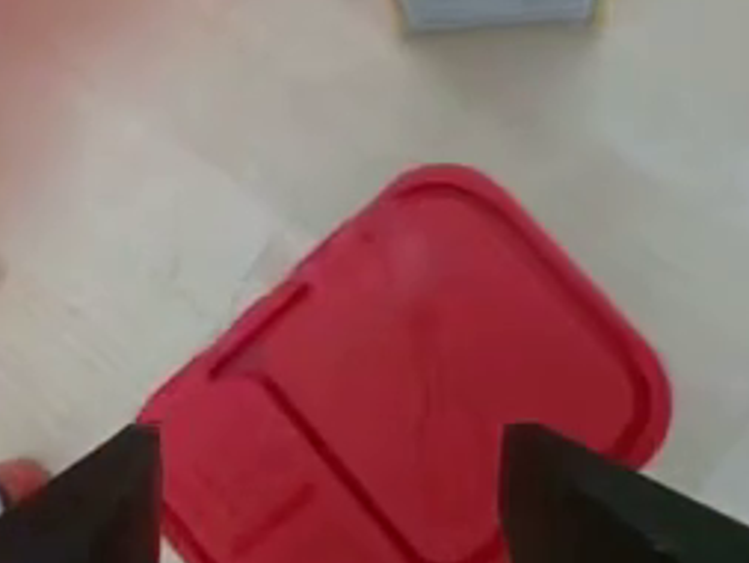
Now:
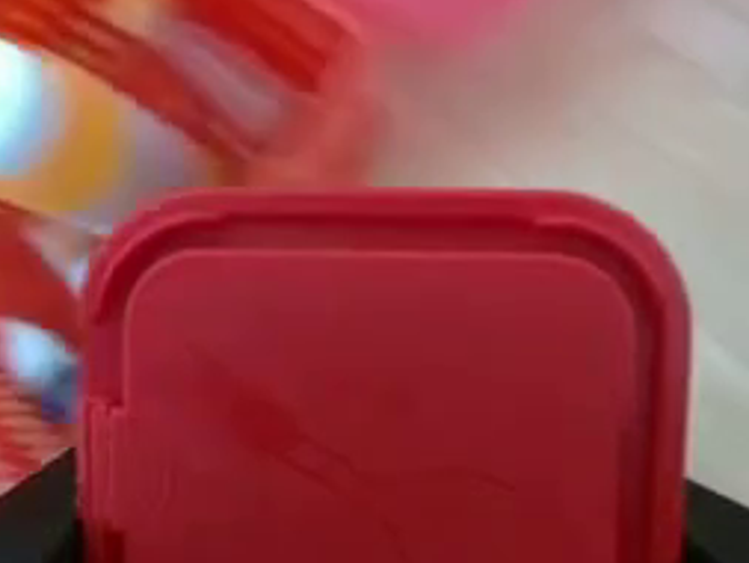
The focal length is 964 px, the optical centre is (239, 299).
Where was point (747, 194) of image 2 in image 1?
[274, 47]
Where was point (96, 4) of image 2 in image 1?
out of view
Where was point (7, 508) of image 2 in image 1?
on the gripper
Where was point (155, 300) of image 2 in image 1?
moved
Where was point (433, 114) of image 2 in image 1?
out of view
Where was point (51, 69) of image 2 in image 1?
out of view
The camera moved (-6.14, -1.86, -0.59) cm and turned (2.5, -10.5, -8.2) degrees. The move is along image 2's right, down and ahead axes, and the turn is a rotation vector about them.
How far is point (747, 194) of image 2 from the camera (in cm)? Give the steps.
Same point in image 1: (274, 47)
Lens distortion: small
With the camera's turn undone = (274, 47) rotated by (-2.5, 10.5, 8.2) degrees = (486, 106)
Disparity in x = 486 - 747 = -261 px
Pixels from centre = 486 - 239 = 247 px
Depth = (focal length · move right - pixels from centre · move ahead) / disparity = (964 · (-6.14) - 247 · (-0.59)) / (-261) = (-5918.96 - (-145.73)) / (-261) = -5773.23 / (-261) = 22.1 cm
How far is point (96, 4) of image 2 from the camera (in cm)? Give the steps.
Same point in image 1: out of view, so can't triangulate
Estimated depth ≈ 27.4 cm
